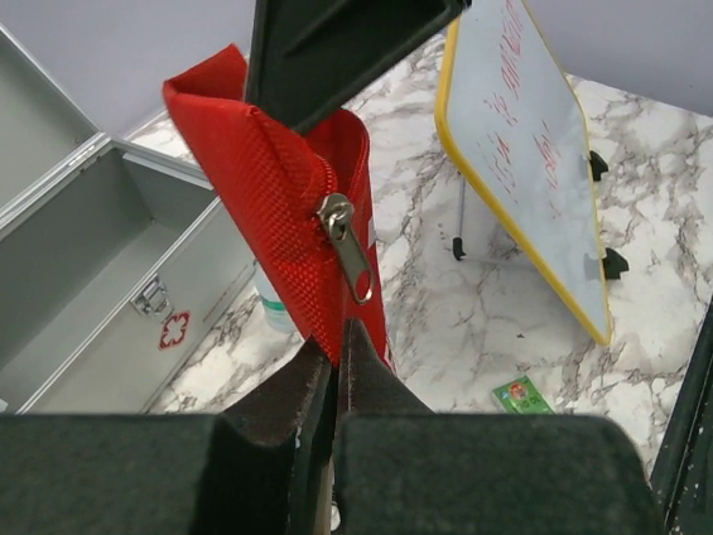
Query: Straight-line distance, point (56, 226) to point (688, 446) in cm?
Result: 59.5
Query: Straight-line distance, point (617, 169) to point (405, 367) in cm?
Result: 37.9
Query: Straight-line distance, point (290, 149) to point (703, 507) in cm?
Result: 44.0
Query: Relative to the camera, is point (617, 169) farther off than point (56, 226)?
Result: Yes
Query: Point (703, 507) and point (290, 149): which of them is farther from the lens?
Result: point (703, 507)
